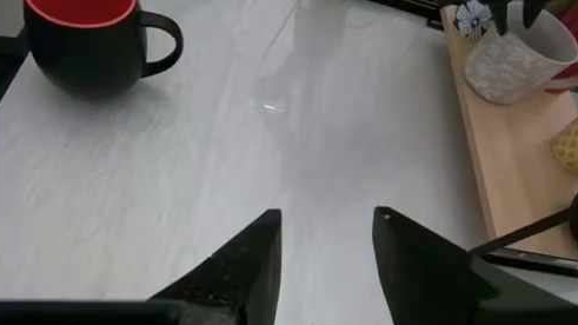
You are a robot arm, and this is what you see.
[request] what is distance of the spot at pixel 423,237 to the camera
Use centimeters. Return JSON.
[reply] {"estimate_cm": 8.4}
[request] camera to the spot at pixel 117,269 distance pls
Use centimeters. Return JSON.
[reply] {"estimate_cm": 32.4}
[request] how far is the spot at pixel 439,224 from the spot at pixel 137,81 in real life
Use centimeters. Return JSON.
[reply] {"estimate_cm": 37.8}
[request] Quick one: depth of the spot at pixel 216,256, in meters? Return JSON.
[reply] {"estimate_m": 0.074}
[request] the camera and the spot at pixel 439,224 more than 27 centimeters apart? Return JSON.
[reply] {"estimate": true}
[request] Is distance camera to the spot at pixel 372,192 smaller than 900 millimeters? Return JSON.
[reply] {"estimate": true}
